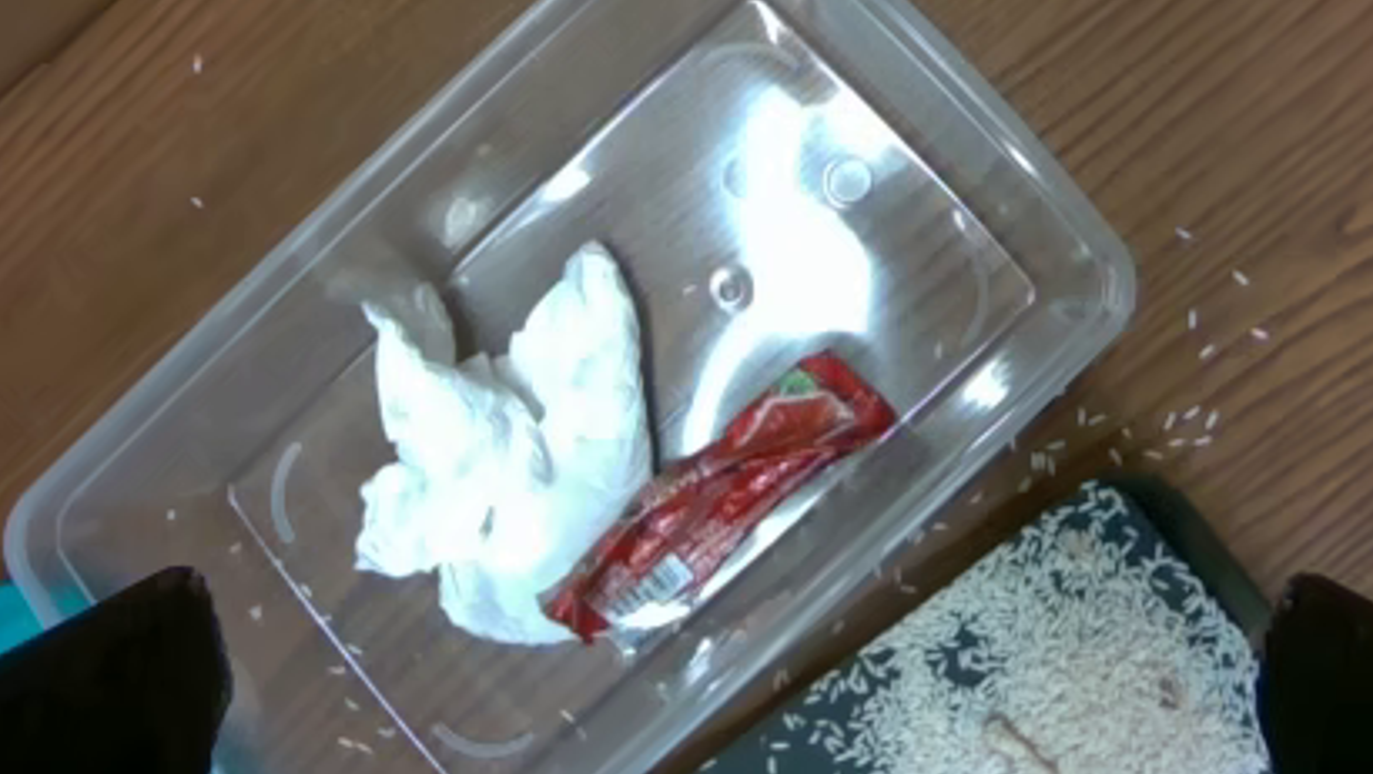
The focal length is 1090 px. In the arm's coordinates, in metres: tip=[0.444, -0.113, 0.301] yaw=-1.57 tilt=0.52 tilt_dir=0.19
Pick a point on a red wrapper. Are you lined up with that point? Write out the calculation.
Red wrapper: pixel (818, 417)
Where the gripper would land: (831, 397)
Offset right in the image ≈ -0.005 m
Offset up in the image ≈ -0.007 m
Image right, in the arm's axes = (cos(yaw), sin(yaw)) = (cos(-1.57), sin(-1.57)) = (0.001, -1.000)
Image up, in the arm's axes = (-sin(yaw), cos(yaw)) = (1.000, 0.001)
Move = offset right × image right + offset up × image up = -0.005 × (0.001, -1.000) + (-0.007) × (1.000, 0.001) = (-0.007, 0.005) m
Goal = tip + move = (0.444, -0.113) + (-0.007, 0.005) = (0.437, -0.108) m
Length of the move = √((-0.007)² + 0.005²) = 0.009 m
Lined up (within 0.02 m)? 0.009 < 0.02, so yes
